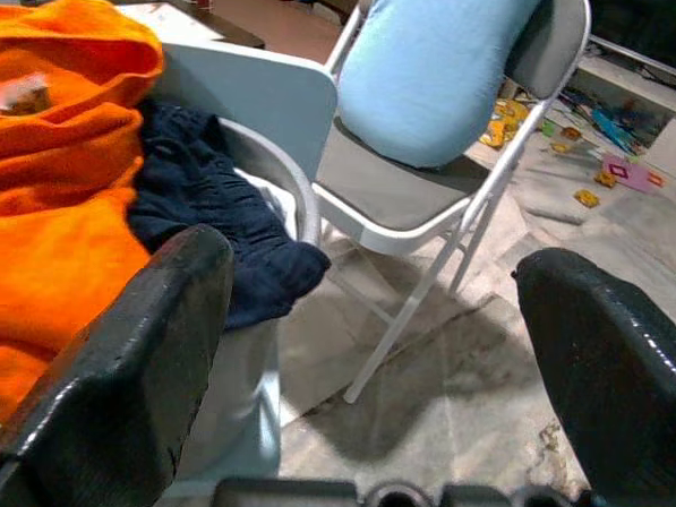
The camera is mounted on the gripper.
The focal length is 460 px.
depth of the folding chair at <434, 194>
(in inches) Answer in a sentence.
The z-distance from the camera to the folding chair at <434, 194> is 30.8 in.
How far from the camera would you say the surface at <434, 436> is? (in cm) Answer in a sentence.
From the lens, the surface at <434, 436> is about 91.2 cm away.
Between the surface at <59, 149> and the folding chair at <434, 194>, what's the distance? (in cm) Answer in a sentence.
The direct distance between the surface at <59, 149> and the folding chair at <434, 194> works out to 60.7 cm.
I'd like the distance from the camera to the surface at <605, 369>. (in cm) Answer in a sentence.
The z-distance from the camera to the surface at <605, 369> is 7.3 cm.
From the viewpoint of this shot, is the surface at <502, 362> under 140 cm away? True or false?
True
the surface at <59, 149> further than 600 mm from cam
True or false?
False
